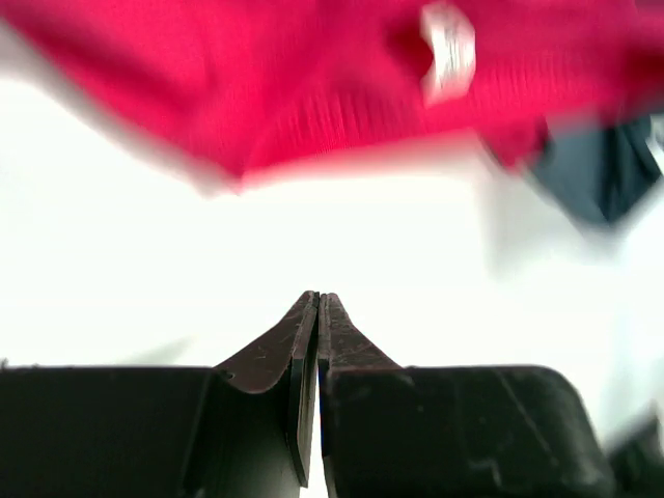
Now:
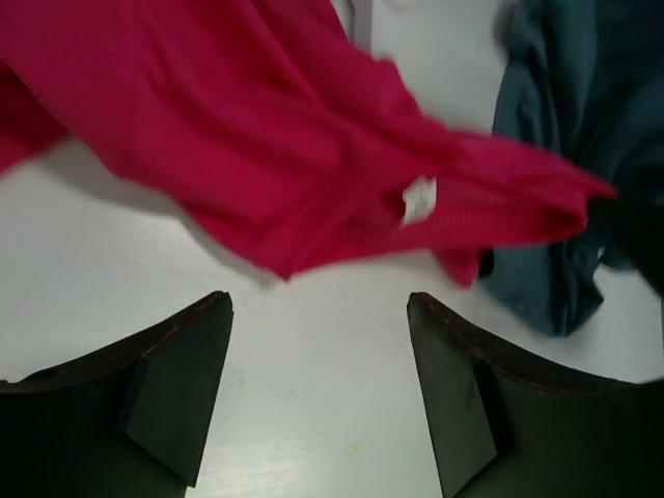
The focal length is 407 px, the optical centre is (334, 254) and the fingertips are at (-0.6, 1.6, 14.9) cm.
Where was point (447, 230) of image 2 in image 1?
[500, 93]
